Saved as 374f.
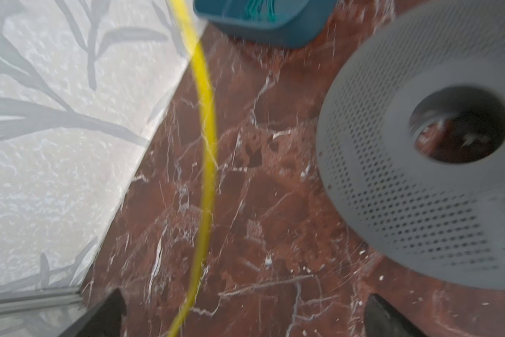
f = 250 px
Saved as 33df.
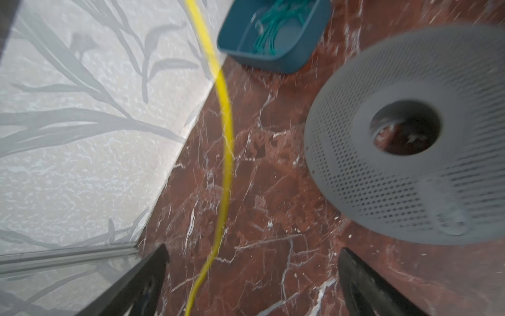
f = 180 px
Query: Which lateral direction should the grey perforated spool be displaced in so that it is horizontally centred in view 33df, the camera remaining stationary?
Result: left
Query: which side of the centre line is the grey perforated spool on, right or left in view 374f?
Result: right
